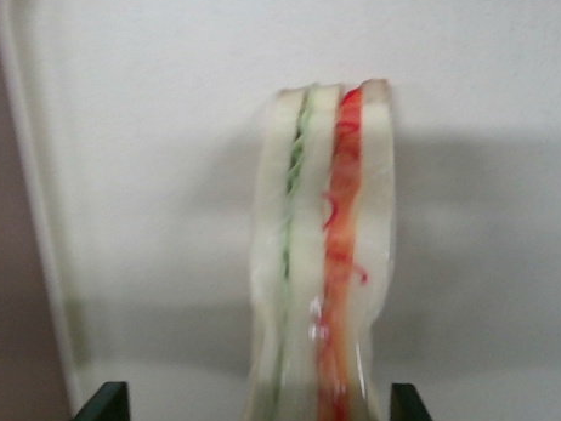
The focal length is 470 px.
**Locate the sandwich with one point.**
319,284

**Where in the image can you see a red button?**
not found

